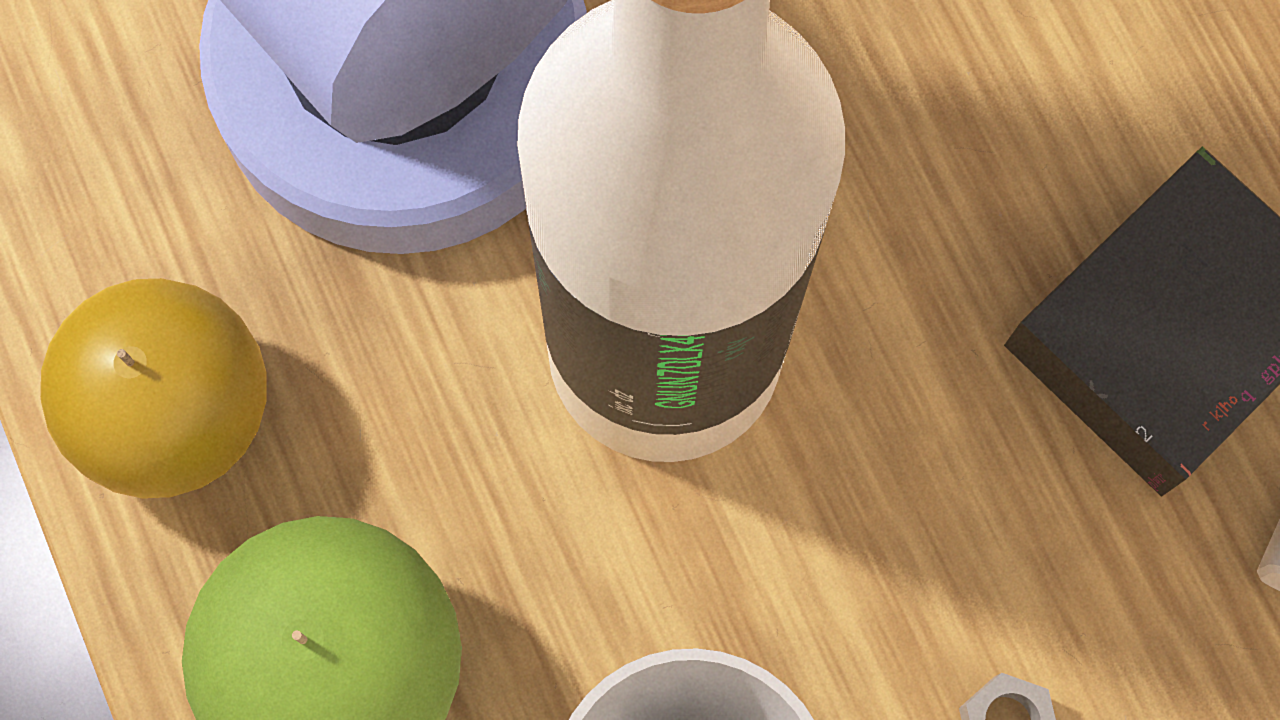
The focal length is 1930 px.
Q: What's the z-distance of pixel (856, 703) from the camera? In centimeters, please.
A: 59.9 cm.
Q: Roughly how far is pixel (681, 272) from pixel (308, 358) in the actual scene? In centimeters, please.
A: About 22.6 cm.
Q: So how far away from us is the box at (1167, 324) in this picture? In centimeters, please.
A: Roughly 60.0 cm from the viewpoint.
